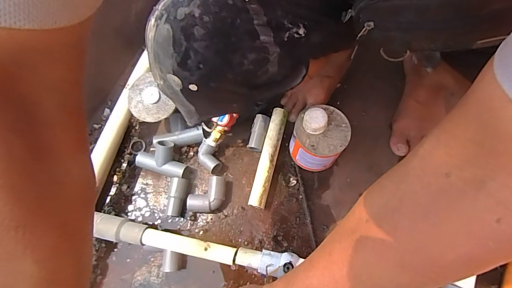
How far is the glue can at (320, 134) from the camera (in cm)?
53.1
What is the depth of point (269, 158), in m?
0.549
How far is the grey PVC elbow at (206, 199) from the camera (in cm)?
54.6
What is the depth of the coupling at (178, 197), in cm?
54.9
